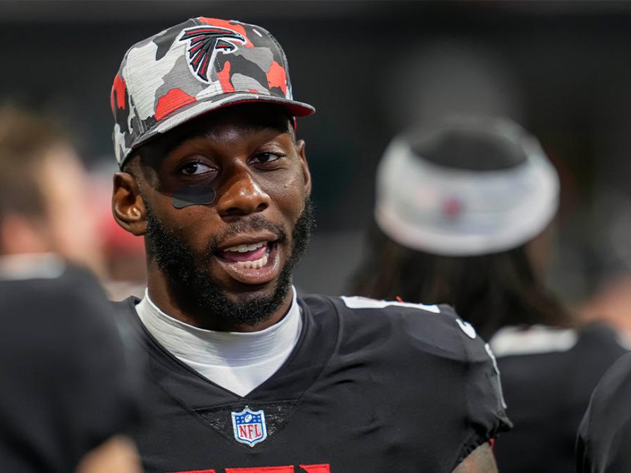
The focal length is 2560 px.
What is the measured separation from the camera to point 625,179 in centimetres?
2524

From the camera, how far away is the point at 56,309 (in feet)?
12.6

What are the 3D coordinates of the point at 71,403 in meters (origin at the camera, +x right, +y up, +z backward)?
(-0.36, -0.25, -3.78)

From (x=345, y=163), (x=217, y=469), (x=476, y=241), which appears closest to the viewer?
(x=217, y=469)

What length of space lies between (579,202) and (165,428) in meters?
19.9

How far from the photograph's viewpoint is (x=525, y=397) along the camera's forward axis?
733cm

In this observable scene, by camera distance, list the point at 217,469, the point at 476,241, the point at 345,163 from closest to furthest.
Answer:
the point at 217,469 → the point at 476,241 → the point at 345,163

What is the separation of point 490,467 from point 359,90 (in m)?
19.9

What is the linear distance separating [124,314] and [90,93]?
18999 mm

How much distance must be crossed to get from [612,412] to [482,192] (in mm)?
2847

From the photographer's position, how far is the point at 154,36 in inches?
232

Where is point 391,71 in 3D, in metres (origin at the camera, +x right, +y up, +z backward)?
(0.76, 1.65, -25.59)

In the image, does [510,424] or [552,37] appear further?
[552,37]

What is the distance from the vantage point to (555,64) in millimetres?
25885

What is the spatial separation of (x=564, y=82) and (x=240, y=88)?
20.8m

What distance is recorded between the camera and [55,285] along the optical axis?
388 cm

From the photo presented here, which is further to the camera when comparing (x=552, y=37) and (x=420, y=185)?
(x=552, y=37)

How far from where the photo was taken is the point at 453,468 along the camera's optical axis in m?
5.60

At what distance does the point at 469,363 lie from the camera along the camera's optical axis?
578cm

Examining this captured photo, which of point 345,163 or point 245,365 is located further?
point 345,163

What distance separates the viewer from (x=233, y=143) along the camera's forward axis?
5.51 m

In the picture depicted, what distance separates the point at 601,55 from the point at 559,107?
2.27 feet

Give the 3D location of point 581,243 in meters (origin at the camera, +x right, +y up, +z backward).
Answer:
(2.40, -0.06, -23.21)
